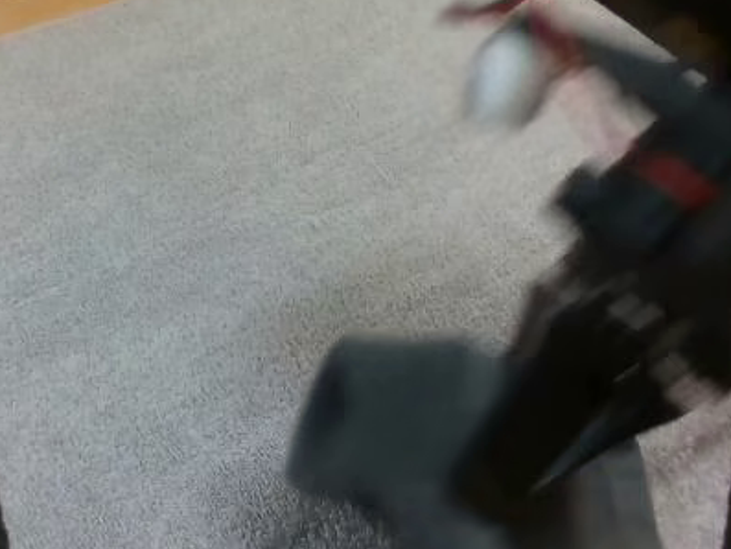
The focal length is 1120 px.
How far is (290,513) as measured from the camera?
0.496 meters

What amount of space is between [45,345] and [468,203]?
25.9 centimetres

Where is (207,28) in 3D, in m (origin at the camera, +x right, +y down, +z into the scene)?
(-0.104, -0.162, 0.733)

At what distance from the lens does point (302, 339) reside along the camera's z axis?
56.4cm

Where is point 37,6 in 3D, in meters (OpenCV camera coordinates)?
(-0.212, -0.174, 0.718)

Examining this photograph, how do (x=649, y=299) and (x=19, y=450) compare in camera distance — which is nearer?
(x=649, y=299)

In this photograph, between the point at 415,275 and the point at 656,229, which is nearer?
the point at 656,229

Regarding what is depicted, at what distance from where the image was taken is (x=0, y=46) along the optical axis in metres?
0.682

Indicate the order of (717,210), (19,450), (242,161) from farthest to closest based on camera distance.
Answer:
(242,161), (19,450), (717,210)

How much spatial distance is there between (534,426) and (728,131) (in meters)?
0.094

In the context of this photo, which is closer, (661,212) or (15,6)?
(661,212)

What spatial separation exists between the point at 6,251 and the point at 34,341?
6.2cm

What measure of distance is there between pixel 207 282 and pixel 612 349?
1.046 ft

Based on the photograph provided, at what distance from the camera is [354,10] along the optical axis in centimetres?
77.6

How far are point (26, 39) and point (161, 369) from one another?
0.888ft

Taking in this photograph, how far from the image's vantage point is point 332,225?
2.052 ft

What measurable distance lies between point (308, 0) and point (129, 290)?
29.8 cm

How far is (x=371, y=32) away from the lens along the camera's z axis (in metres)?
0.761

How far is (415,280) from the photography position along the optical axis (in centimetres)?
60.8

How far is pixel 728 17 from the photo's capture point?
28.9cm

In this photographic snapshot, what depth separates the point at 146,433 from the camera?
20.08 inches

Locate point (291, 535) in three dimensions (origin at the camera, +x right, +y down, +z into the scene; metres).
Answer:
(-0.032, 0.113, 0.488)

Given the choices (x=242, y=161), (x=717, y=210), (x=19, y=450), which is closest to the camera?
(x=717, y=210)
